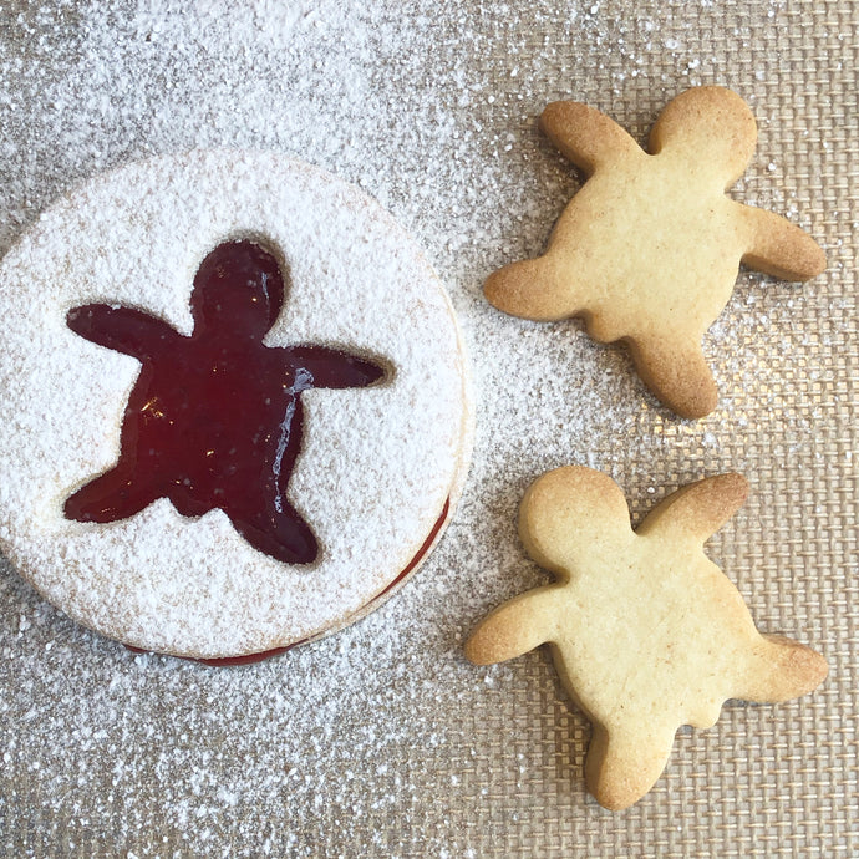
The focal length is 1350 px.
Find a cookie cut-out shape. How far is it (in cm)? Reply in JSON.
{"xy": [640, 623], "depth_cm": 19.0}
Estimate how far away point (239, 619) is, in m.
0.185
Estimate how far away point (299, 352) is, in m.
0.186
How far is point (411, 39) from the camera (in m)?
0.200
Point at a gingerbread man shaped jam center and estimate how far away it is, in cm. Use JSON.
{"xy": [214, 405], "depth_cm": 18.4}
